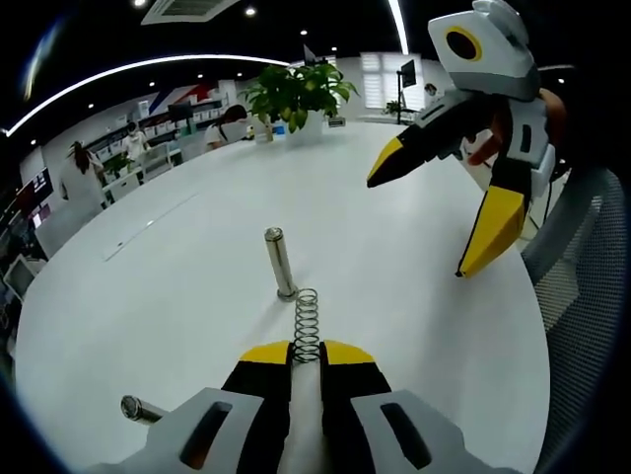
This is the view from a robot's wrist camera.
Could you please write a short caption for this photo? Grippers with yellow tips work over a white table in a busy office.
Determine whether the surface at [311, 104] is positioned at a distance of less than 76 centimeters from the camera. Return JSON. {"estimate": true}
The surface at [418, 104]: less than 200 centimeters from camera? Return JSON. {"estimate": false}
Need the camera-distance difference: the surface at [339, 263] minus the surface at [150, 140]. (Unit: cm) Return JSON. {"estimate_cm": -317}
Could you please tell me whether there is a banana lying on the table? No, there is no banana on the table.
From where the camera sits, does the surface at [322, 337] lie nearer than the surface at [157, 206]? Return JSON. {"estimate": true}
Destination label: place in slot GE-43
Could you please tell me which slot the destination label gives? The label gives slot GE-43.
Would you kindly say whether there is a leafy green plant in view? Yes, a leafy green plant can be seen.
